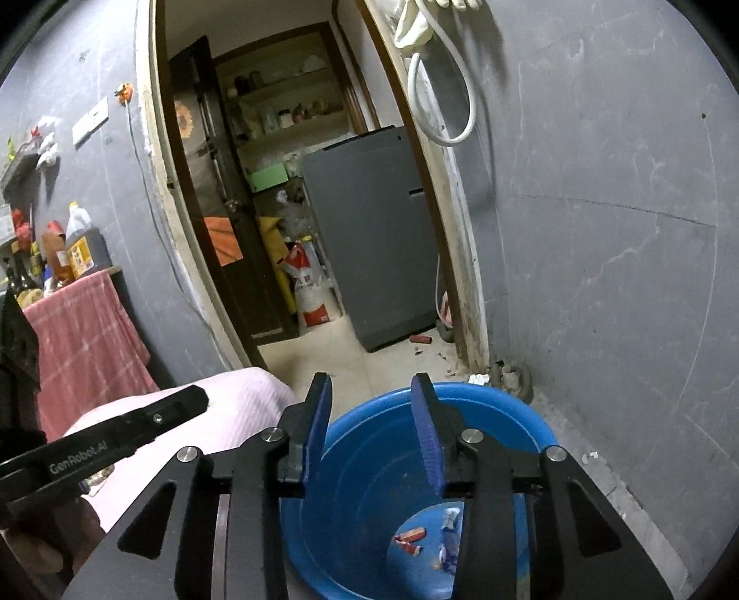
round blue plastic bucket pixel: [509, 430]
